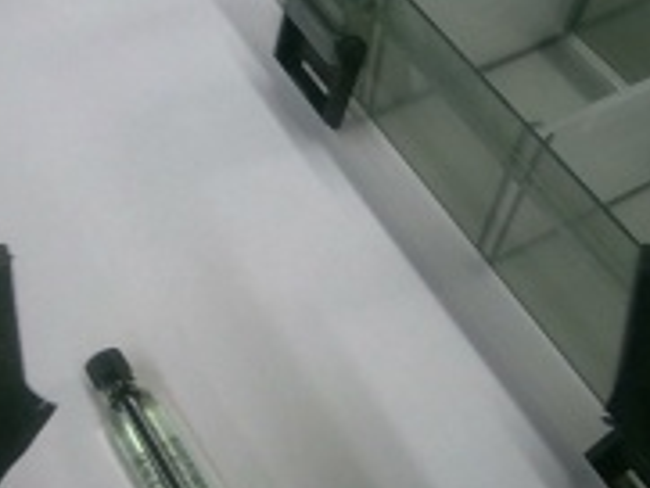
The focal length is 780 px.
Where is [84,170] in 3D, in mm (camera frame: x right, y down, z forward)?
(-57, -17, 181)

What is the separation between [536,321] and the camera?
0.163 meters

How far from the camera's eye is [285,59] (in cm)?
19.3

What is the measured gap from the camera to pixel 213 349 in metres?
0.157

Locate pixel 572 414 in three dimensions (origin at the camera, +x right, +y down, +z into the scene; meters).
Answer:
(0.048, 0.034, 0.154)

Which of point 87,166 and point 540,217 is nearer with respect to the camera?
point 540,217

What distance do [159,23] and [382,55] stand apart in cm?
7.2

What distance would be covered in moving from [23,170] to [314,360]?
8.3cm

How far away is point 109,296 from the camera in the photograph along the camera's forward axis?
16.3 cm

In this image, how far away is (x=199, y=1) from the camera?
21.6cm

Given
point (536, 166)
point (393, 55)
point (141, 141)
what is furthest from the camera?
point (141, 141)

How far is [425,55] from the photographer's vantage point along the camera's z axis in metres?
0.156

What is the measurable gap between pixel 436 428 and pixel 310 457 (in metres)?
0.025

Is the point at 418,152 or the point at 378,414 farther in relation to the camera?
the point at 418,152

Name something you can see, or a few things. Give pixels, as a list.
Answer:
- small clear glass vial [170, 475]

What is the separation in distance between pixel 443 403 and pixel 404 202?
0.164 ft

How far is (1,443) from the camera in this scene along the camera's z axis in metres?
0.093

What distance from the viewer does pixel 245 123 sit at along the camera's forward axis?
192mm
